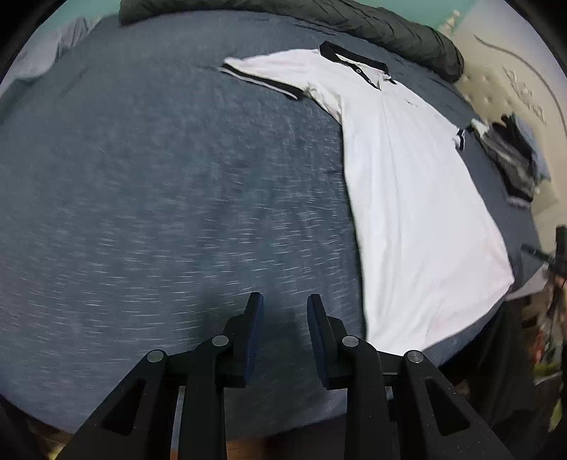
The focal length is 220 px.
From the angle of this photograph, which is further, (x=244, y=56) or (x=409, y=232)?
(x=244, y=56)

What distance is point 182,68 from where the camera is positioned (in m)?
0.29

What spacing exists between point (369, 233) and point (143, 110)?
0.37 m

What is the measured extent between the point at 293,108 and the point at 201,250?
0.26m

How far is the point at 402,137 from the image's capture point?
372mm

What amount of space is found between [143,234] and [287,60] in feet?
1.44

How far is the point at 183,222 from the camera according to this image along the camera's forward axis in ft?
0.66

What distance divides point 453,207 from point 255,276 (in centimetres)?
41.5

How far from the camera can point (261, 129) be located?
272mm

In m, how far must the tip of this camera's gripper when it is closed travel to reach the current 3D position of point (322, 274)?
0.10

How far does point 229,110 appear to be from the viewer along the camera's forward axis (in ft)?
0.89

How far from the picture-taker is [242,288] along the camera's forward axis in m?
0.20

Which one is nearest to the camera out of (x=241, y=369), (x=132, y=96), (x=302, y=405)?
(x=241, y=369)

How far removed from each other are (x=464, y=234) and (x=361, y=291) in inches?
12.06

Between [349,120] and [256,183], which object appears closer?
[256,183]

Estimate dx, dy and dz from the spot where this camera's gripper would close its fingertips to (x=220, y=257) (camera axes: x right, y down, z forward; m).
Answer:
(-0.062, -0.019, 0.072)

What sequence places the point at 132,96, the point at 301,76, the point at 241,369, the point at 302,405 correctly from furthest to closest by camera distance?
the point at 301,76, the point at 132,96, the point at 302,405, the point at 241,369

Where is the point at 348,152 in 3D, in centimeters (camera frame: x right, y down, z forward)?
(9.4, -13.3, 29.6)

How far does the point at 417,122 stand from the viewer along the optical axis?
16.90 inches

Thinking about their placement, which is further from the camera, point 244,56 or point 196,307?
point 244,56

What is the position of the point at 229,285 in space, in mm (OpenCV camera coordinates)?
(-52, 41, 196)

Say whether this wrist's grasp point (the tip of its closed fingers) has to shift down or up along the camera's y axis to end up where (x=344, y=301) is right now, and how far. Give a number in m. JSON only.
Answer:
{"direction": "down", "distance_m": 0.029}

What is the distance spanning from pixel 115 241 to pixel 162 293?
0.250ft

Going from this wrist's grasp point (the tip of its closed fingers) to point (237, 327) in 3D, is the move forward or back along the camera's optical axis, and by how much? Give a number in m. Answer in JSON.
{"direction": "back", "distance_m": 0.033}

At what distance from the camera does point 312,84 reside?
0.33m

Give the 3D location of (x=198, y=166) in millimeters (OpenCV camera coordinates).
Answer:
(-100, -86, 228)

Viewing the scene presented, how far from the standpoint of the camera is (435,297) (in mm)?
260
